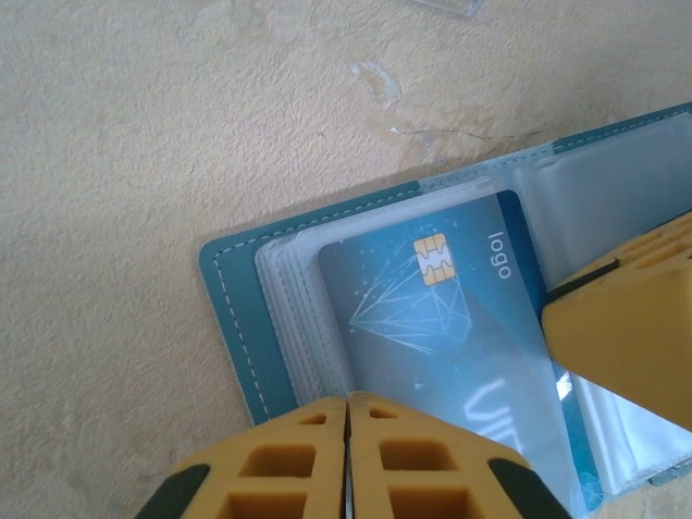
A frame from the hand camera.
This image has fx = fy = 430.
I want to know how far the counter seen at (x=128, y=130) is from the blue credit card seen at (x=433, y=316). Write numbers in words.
Eight centimetres
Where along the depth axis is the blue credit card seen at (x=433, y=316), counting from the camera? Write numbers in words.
Ten centimetres
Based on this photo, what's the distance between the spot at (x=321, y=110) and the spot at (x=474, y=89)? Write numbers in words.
Five centimetres
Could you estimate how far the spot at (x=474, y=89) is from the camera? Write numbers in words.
Twelve centimetres
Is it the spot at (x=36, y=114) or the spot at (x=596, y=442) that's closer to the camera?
The spot at (x=36, y=114)
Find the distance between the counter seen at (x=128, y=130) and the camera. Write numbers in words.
Nine centimetres
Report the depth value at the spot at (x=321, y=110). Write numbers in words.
Eleven centimetres
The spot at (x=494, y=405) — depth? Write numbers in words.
Ten centimetres
